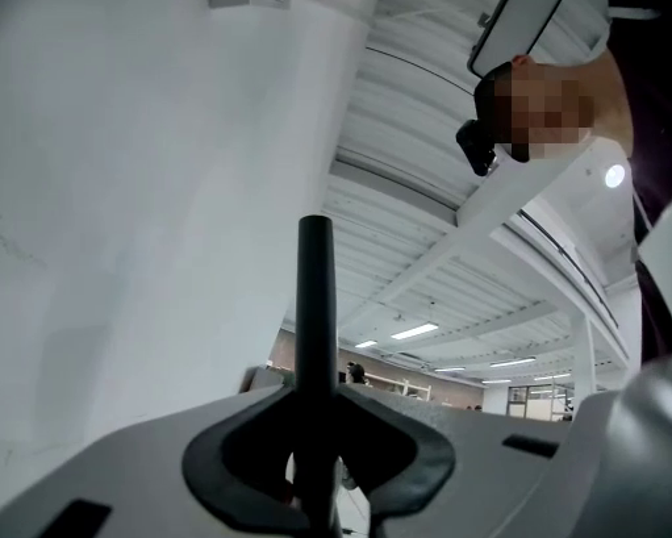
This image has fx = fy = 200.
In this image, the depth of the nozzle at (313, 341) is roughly 9.2cm.
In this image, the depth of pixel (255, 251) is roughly 51.0cm.
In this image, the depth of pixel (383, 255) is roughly 246.2cm.
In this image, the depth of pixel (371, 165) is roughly 154.1cm.
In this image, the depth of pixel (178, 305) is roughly 22.4cm.
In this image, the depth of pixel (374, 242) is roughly 231.9cm.
